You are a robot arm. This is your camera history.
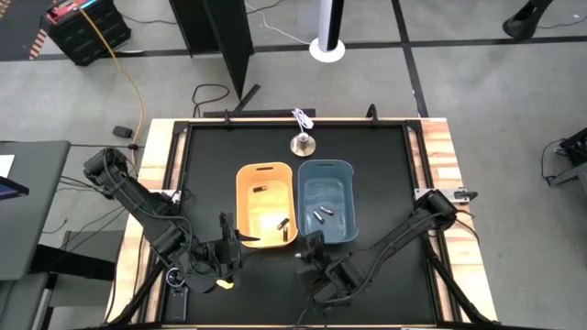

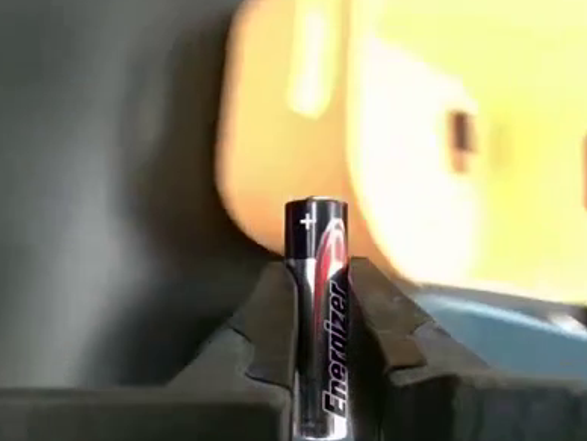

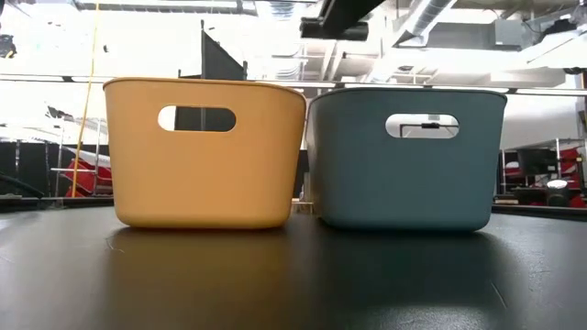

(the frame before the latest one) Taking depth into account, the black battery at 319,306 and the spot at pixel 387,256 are 9 centimetres apart.
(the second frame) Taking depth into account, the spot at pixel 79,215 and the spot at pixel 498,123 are 35 centimetres apart.
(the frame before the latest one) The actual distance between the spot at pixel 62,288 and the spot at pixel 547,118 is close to 37 centimetres.
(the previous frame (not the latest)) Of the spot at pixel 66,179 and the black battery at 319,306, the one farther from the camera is the spot at pixel 66,179.
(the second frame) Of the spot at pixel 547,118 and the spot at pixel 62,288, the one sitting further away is the spot at pixel 547,118.
